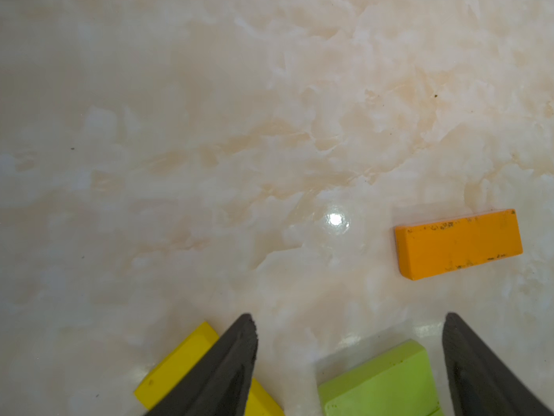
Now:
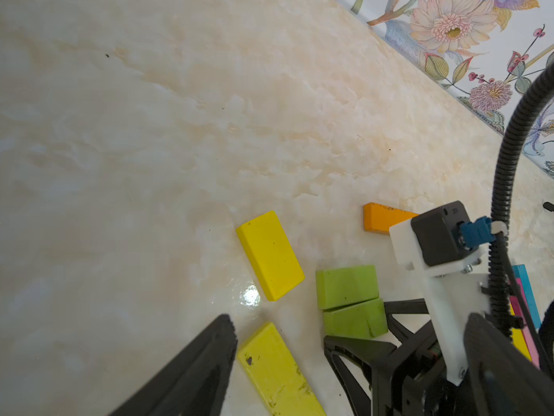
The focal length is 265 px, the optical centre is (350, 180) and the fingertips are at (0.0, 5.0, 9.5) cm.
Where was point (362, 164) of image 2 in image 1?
[383, 149]
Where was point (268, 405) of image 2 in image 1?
out of view
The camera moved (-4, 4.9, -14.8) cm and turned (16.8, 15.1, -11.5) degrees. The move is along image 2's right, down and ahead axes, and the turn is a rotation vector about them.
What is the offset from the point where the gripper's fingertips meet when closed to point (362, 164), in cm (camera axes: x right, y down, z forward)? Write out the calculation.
Match in image 1: (383, 149)
Lens distortion: small
Without the rotation = (383, 149) rotated by (-16.8, -15.1, 11.5) degrees = (310, 227)
Shift in y = 227 − 164 = 63 px
Pixels from centre = 227 − 180 = 47 px
Depth = (focal length × move down − pixels from centre × move ahead) ÷ shift = (265 × 4.9 − 47 × (-14.8)) ÷ 63 = (1298.5 − (-695.6)) ÷ 63 = 1994.1 ÷ 63 = 31.7 cm
Right of the camera ≈ 1.4 cm
Down from the camera ≈ -1.7 cm
Offset = (right, down, depth) − fingertips = (1.4, -1.7, 31.7) − (0.0, 5.0, 9.5) = (1.4, -6.7, 22.2) cm
Is that point where the fingertips would close? no
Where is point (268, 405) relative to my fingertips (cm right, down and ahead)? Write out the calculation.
Match in image 1: out of view, so can't triangulate
Depth by eye ≈ 17.7 cm
Right of the camera ≈ -5.5 cm
Down from the camera ≈ 14.1 cm
Offset = (right, down, depth) − fingertips = (-5.5, 14.1, 17.7) − (0.0, 5.0, 9.5) = (-5.5, 9.1, 8.2) cm
Is that point where the fingertips would close? no
